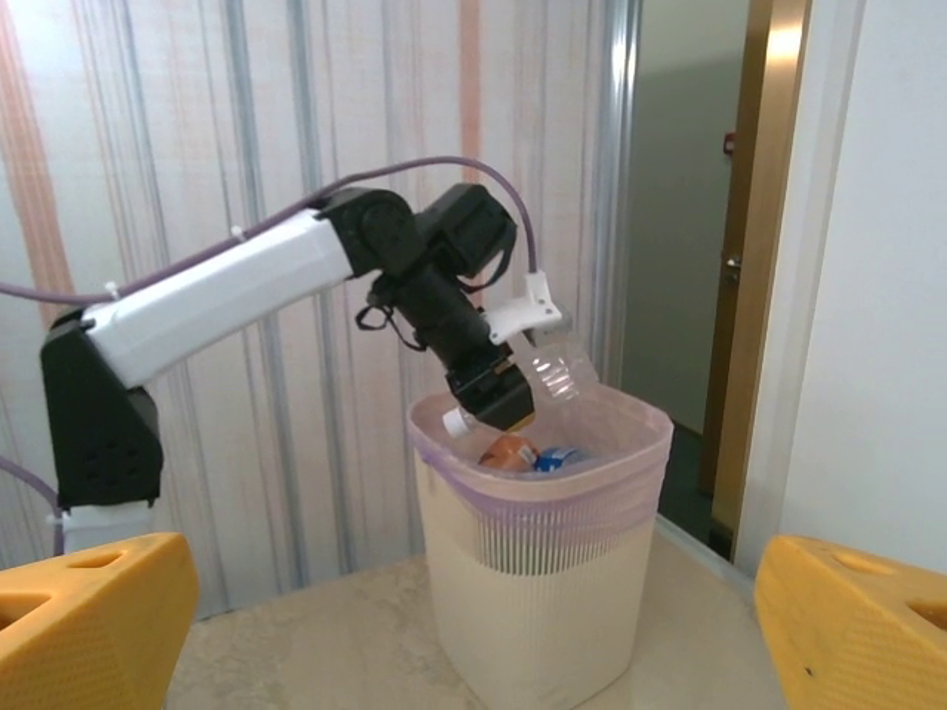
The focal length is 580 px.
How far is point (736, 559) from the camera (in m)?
0.922
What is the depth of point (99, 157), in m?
0.636
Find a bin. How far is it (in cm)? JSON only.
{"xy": [537, 558], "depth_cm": 54.0}
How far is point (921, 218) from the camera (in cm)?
61.6
